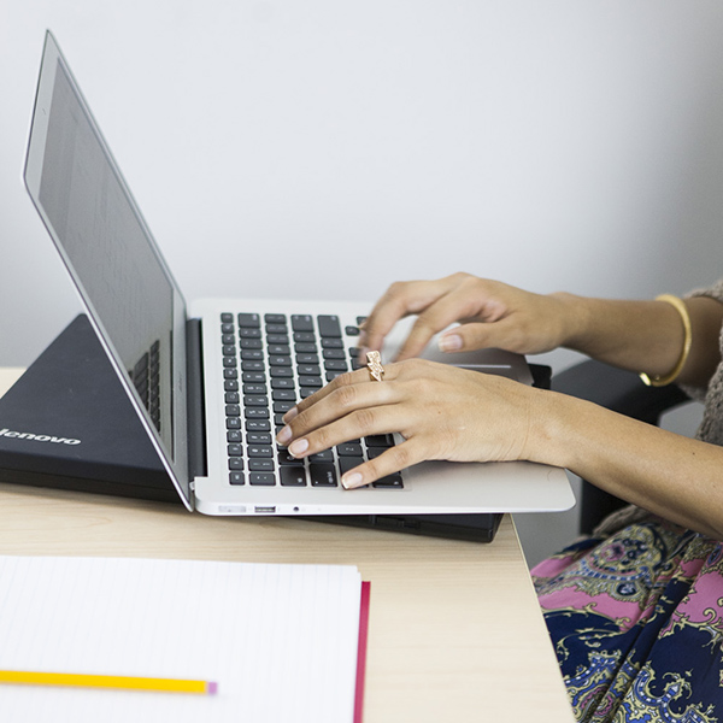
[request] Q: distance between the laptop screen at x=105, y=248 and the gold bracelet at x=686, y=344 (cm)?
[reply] Roughly 45.9 centimeters.
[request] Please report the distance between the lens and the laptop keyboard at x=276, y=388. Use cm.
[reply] Approximately 85.3 centimeters.
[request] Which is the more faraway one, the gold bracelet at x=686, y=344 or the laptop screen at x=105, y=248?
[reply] I think the gold bracelet.
